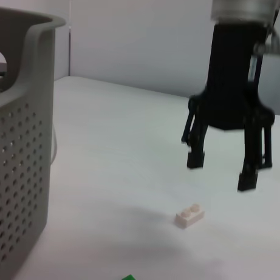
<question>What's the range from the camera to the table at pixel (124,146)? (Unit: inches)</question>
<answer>It's about 21.7 in away.</answer>
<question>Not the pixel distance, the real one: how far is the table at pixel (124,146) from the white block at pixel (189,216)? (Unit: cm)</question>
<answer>Looks like 19.5 cm.</answer>
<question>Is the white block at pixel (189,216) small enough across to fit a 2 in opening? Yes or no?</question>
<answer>yes</answer>
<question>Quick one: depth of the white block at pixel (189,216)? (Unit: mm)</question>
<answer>I'd say 389 mm.</answer>
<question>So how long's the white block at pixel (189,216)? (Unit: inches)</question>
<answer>around 1.2 in</answer>
